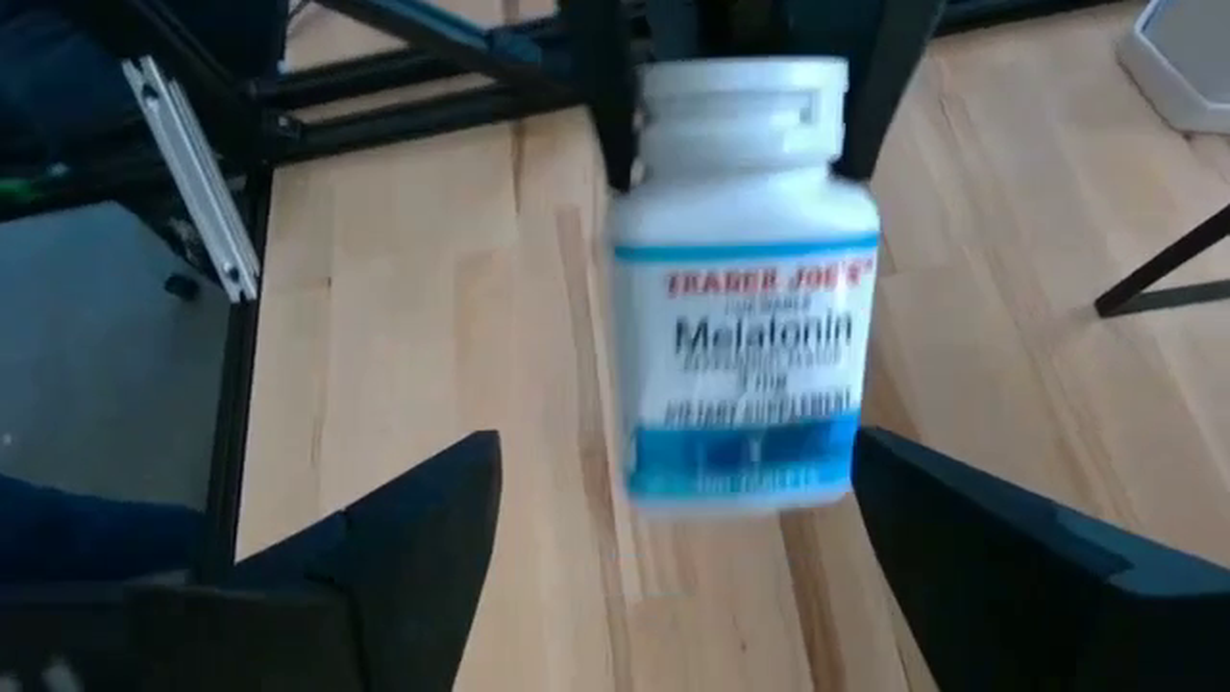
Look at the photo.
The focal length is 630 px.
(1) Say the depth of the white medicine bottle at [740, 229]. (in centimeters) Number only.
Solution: 9.7
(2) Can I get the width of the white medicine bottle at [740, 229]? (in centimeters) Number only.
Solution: 4.3
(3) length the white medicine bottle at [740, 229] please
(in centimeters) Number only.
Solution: 7.5
